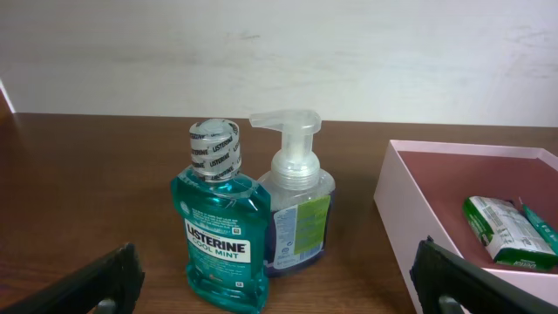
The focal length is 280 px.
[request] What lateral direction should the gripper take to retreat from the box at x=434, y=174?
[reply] left
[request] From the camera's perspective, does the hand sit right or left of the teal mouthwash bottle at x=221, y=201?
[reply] right
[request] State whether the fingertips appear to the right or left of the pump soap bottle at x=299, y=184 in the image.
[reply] left
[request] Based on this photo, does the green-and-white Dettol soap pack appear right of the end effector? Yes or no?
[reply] yes
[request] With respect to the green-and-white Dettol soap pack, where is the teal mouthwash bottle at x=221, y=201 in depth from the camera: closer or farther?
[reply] closer
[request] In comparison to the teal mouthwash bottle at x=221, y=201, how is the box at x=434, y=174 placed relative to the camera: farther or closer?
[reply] farther
